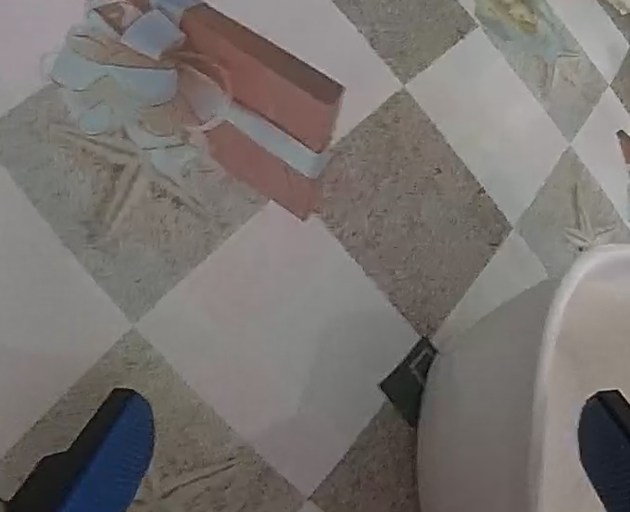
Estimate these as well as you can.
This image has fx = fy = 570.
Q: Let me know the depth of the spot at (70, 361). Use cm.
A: About 13.1 cm from the camera.
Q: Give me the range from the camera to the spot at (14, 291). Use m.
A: The spot at (14, 291) sits about 0.128 m away.
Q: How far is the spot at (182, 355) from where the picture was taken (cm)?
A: 14.4 cm from the camera.
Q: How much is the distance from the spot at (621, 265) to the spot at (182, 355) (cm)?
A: Just about 11.9 cm.
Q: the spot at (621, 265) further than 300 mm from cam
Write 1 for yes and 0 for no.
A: 0
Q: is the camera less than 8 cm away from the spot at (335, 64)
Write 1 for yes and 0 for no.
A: 0
